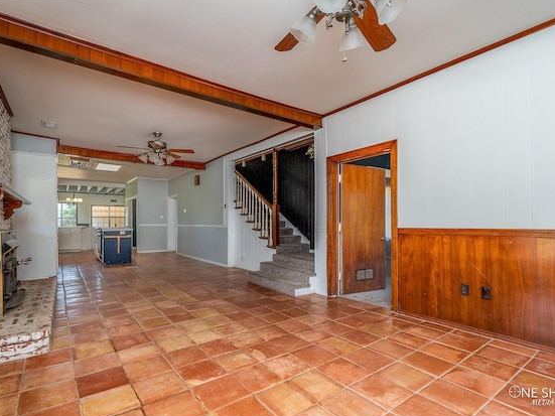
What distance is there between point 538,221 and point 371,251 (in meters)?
2.40

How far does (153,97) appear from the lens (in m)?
3.95

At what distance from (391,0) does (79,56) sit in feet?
8.64

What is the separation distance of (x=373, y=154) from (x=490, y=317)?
7.29 ft

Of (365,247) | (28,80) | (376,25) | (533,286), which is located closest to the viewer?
(376,25)

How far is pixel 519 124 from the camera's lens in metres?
2.79

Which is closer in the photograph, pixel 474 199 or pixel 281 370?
pixel 281 370

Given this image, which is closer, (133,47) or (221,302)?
(133,47)

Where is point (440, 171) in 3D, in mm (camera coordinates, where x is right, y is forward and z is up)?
(1763, 3304, 392)

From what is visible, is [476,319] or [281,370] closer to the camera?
[281,370]

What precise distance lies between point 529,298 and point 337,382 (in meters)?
1.94

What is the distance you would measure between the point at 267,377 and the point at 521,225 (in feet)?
8.42

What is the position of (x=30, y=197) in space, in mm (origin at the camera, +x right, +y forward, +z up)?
(-4444, 5230, 180)

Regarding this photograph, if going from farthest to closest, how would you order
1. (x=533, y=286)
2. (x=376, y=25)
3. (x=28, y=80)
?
(x=28, y=80)
(x=533, y=286)
(x=376, y=25)

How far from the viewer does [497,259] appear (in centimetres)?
288

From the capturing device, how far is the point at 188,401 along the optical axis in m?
1.82

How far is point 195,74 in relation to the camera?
3.33 metres

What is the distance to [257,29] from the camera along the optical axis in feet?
8.42

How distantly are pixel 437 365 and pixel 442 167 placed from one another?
1981 millimetres

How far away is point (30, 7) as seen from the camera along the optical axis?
2.26 m

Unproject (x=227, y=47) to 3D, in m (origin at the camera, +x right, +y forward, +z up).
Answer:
(-0.48, 2.84, 1.52)

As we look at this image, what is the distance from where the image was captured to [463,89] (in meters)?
3.13

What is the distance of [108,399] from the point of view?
1.83 metres
